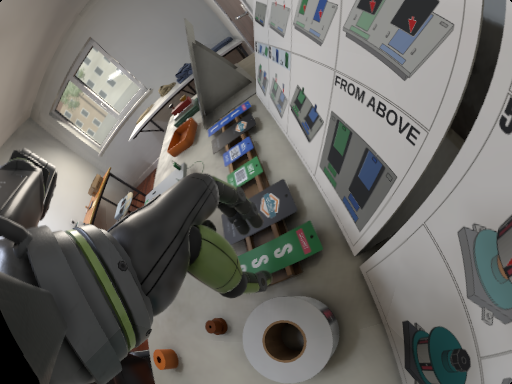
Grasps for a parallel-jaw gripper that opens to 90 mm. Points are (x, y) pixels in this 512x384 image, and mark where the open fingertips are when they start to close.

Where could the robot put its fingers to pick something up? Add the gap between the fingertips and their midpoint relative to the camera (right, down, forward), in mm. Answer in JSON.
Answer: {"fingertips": [[166, 343], [173, 374]], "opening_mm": 58, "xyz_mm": [-140, 271, 205]}

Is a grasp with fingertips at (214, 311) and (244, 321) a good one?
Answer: No

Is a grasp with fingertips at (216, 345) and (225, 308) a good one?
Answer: Yes

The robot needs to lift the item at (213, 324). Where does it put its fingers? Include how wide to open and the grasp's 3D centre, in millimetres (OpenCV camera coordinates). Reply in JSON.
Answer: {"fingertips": [[217, 310], [221, 342]], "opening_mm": 45, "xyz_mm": [-48, 174, 203]}

